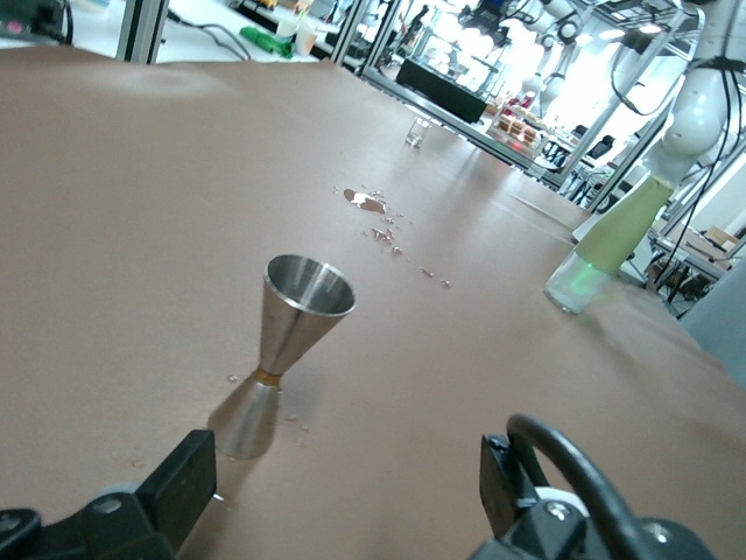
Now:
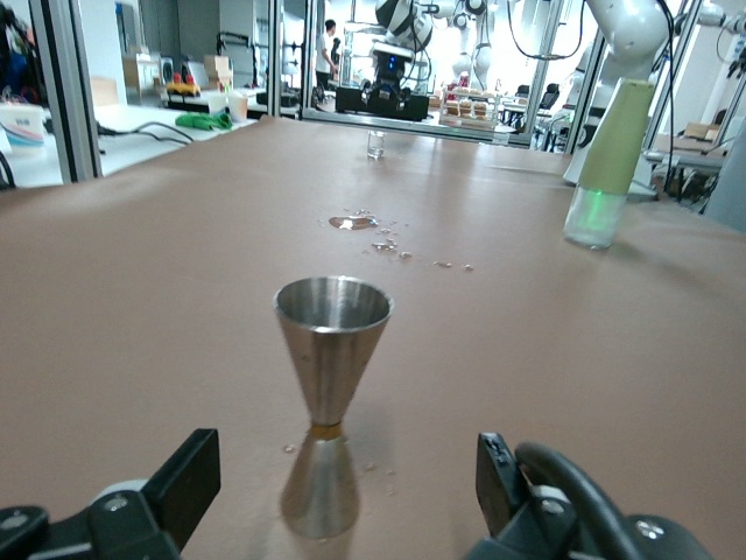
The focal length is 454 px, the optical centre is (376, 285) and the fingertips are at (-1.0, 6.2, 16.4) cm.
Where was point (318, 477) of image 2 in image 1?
[247, 410]
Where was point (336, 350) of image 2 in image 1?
[297, 322]
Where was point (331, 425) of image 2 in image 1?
[273, 374]
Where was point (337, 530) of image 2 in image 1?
[246, 455]
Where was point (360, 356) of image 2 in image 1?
[315, 333]
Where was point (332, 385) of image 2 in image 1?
[285, 346]
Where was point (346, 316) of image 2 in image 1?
[318, 296]
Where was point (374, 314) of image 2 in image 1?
[339, 305]
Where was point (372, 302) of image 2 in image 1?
[341, 294]
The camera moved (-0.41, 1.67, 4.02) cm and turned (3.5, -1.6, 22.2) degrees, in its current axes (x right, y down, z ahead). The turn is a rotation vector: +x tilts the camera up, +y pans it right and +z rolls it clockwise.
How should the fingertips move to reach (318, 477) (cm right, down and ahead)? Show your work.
In image 1: (247, 410)
Lens distortion: small
Corrected for the turn = (247, 410) rotated by (-3.5, 1.6, -22.2) degrees = (320, 477)
Disparity in x = 320 - 318 = 2 px, too small to triangulate
Estimated depth ≈ 22.4 cm
Right of the camera = (x - centre x) * depth / focal length = (318 - 376) * 22.4 / 454 = -2.9 cm
Down from the camera = (y - centre y) * depth / focal length = (477 - 285) * 22.4 / 454 = 9.5 cm
From the fingertips = (right, down, depth) - fingertips = (-2.9, 9.5, 22.4) - (-1.0, 6.2, 16.4) = (-1.9, 3.3, 6.0) cm
Between the fingers? no
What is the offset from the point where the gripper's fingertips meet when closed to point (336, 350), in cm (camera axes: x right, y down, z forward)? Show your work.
In image 1: (297, 322)
Lens distortion: small
Corrected for the turn = (297, 322) rotated by (-3.5, 1.6, -22.2) degrees = (334, 374)
Disparity in y = 374 - 350 = 24 px
Pixels from centre = 374 - 285 = 89 px
Depth = (focal length * move down - pixels from centre * move ahead) / disparity = (454 * 1.67 - 89 * 4.02) / 24 = (758.18 - 357.78) / 24 = 400.4 / 24 = 16.7 cm
Right of the camera = (x - centre x) * depth / focal length = (336 - 376) * 16.7 / 454 = -1.5 cm
Down from the camera = (y - centre y) * depth / focal length = (350 - 285) * 16.7 / 454 = 2.4 cm
From the fingertips = (right, down, depth) - fingertips = (-1.5, 2.4, 16.7) - (-1.0, 6.2, 16.4) = (-0.5, -3.8, 0.3) cm
Between the fingers? no
